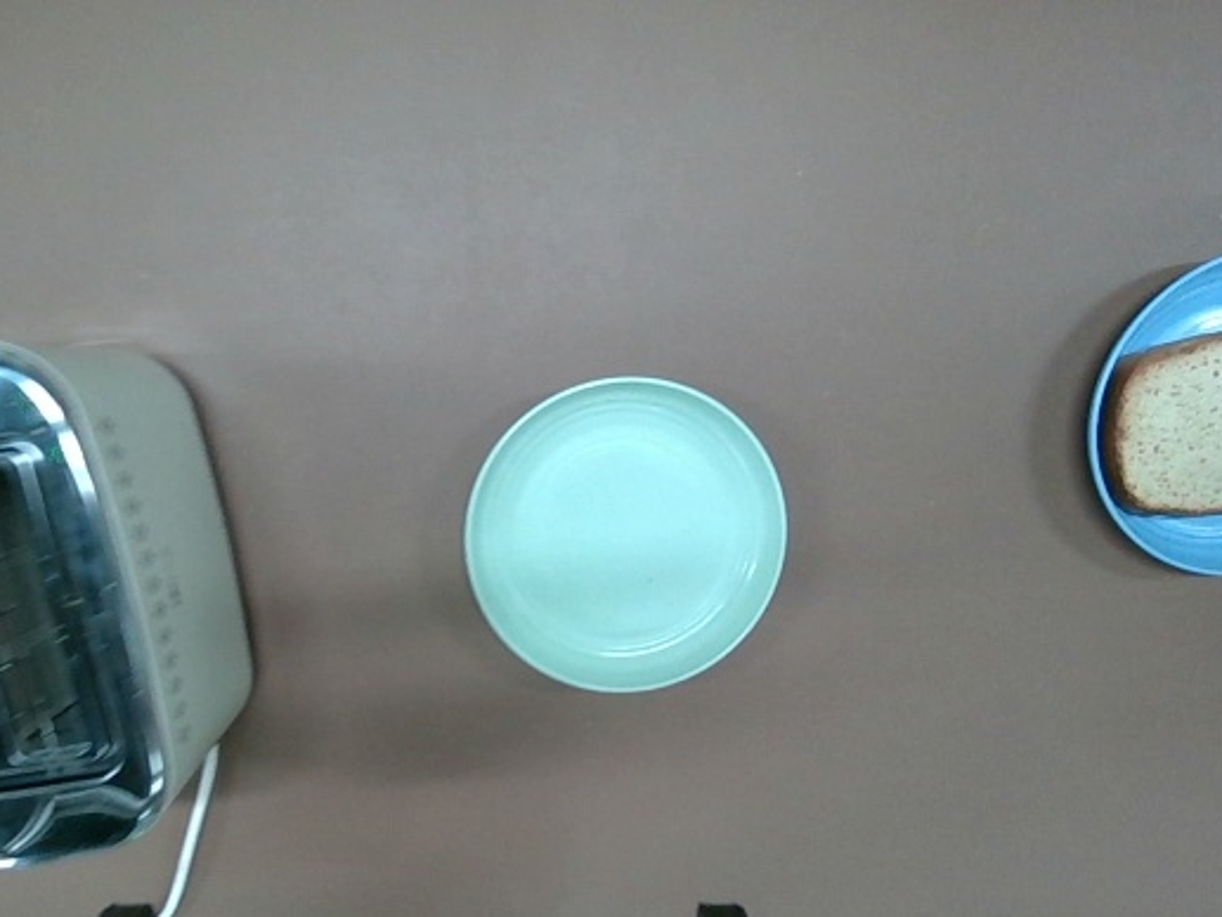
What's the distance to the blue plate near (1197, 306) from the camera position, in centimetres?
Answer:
Depth: 55.1 centimetres.
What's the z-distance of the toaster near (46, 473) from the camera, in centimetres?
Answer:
40.5 centimetres or so.
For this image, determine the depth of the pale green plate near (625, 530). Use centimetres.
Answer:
The pale green plate near (625, 530) sits about 58.7 centimetres away.
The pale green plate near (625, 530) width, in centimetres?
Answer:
I'd say 20.0 centimetres.
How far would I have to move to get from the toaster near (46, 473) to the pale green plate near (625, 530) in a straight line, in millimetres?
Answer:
It comes to 337 millimetres.
